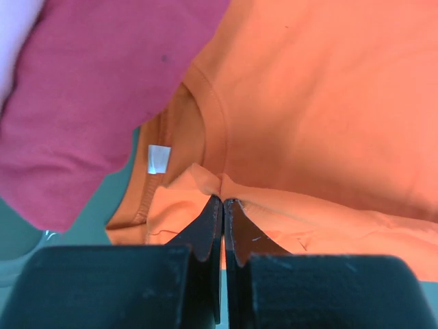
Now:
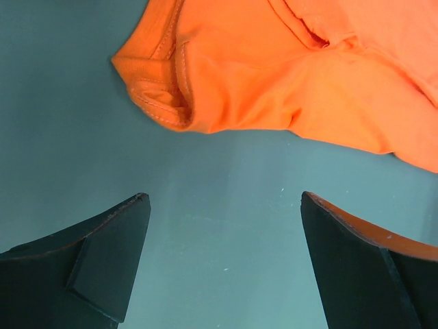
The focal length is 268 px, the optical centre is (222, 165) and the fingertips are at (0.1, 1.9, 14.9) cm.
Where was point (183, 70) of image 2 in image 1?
[152, 239]
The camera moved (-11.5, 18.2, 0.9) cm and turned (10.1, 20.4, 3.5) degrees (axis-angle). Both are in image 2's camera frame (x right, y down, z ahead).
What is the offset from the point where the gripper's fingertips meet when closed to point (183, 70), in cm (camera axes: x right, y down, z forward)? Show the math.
Match in image 1: (152, 239)
Lens distortion: small
Without the rotation = (152, 239) rotated by (-10.1, -20.4, -3.5) degrees = (31, 322)
Disparity in y = 322 - 70 = 252 px
Pixels from centre = 322 - 165 = 157 px
Depth = (focal length * move down - pixels from centre * move ahead) / disparity = (268 * 18.2 - 157 * 0.9) / 252 = (4877.6 - 141.3) / 252 = 4736.3 / 252 = 18.8 cm
Right of the camera = (x - centre x) * depth / focal length = (183 - 222) * 18.8 / 268 = -2.7 cm
Down from the camera = (y - centre y) * depth / focal length = (70 - 165) * 18.8 / 268 = -6.7 cm
Offset = (right, down, depth) - fingertips = (-2.7, -6.7, 18.8) - (0.1, 1.9, 14.9) = (-2.8, -8.6, 3.9) cm
Is that point where the fingertips would close? no
